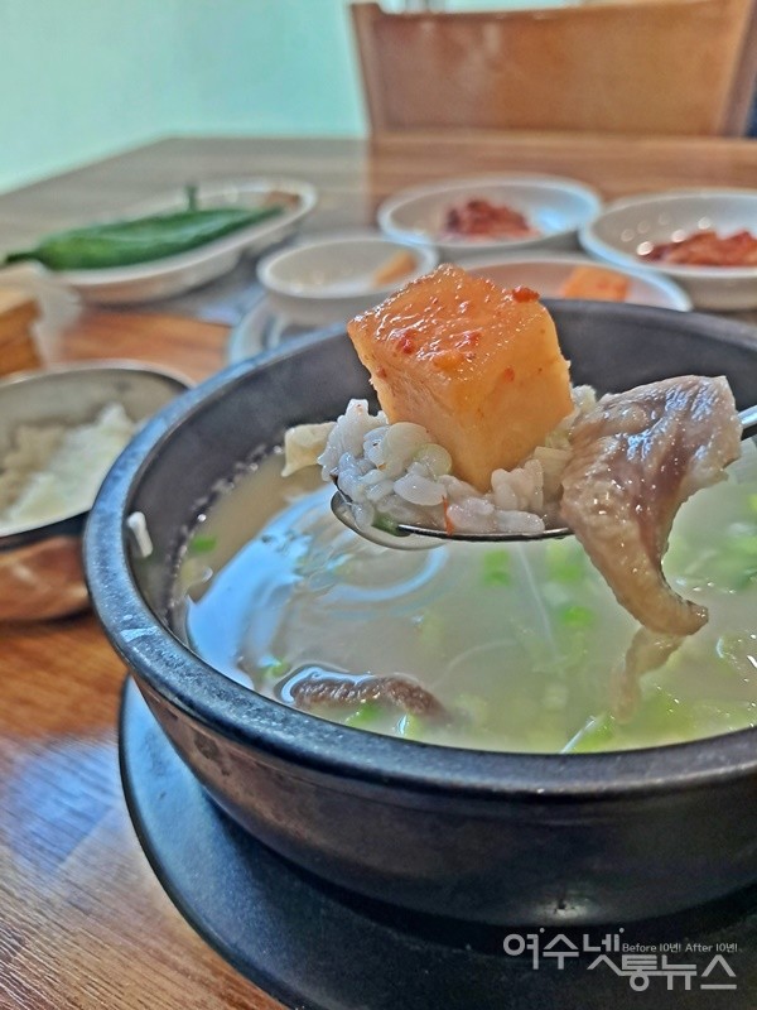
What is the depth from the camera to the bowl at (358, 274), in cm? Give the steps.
Edge pixels: (265, 294), (438, 257)
True size across the view ≈ 10.3 cm
Size in the image = sqrt((438 - 265)^2 + (294 - 257)^2) = 177 px
Focal length ≈ 700 px
Distance from the camera = focal length * true size / size in the image = 700 * 10.3 / 177 = 40.7 cm
